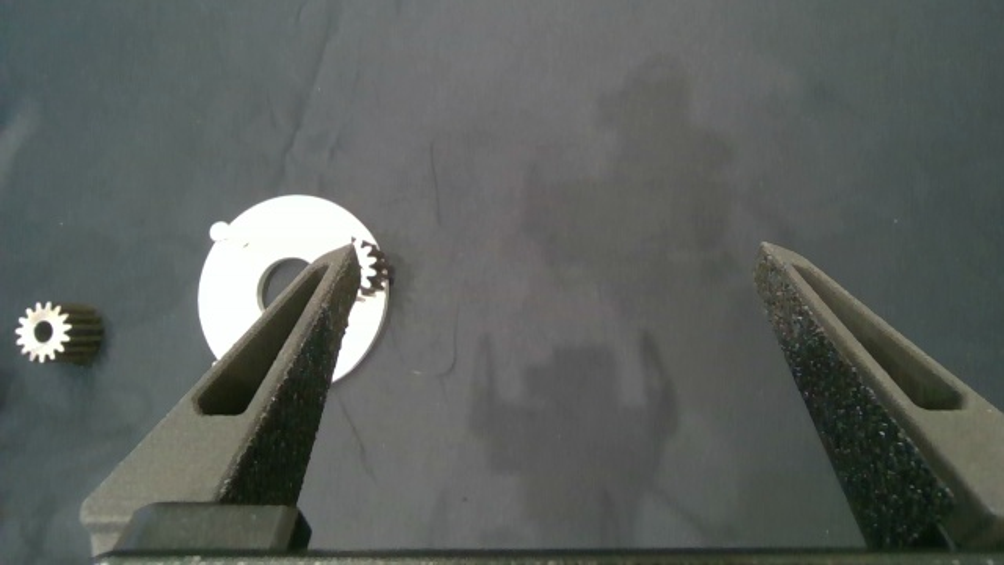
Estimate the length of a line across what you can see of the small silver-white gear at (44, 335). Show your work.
Actual size ≈ 4.0 cm
Endpoints: (40, 303), (47, 359)
Size in the image = √((47 − 40)² + (359 − 303)²) = 56 px
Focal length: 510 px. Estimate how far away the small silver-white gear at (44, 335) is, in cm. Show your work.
Distance = focal length × actual size ÷ size in the image = 510 × 4.0 ÷ 56 = 36.4 cm
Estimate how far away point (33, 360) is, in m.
0.358
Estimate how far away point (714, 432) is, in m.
0.320
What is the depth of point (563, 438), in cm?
33.1
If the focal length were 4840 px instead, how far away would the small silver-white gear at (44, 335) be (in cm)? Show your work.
Distance = focal length × actual size ÷ size in the image = 4840 × 4.0 ÷ 56 = 345.7 cm
